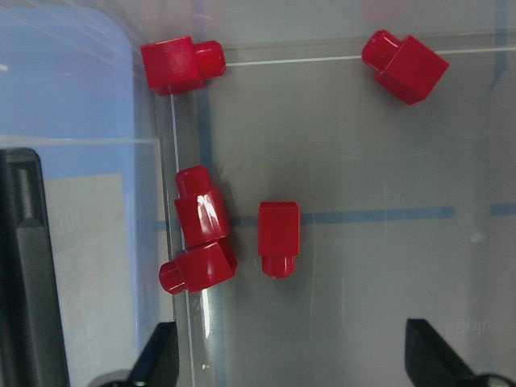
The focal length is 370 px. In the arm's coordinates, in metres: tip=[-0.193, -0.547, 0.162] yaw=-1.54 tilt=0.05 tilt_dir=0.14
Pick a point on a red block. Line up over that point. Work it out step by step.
Red block: pixel (409, 68)
Going straight down, the gripper lands at: (279, 261)
Error right in the picture: about 0.095 m
Error up in the picture: about 0.139 m
Picture right, in the arm's axes = (cos(yaw), sin(yaw)) = (cos(-1.54), sin(-1.54)) = (0.031, -1.000)
Picture up, in the arm's axes = (-sin(yaw), cos(yaw)) = (1.000, 0.031)
Move = error right * picture right + error up * picture up = 0.095 * (0.031, -1.000) + 0.139 * (1.000, 0.031) = (0.142, -0.091) m
New position = tip + move = (-0.193, -0.547) + (0.142, -0.091) = (-0.051, -0.638) m
Distance to move = sqrt(0.142^2 + (-0.091)^2) = 0.169 m
Lined up already (within 0.02 m)? 0.169 >= 0.02, so no
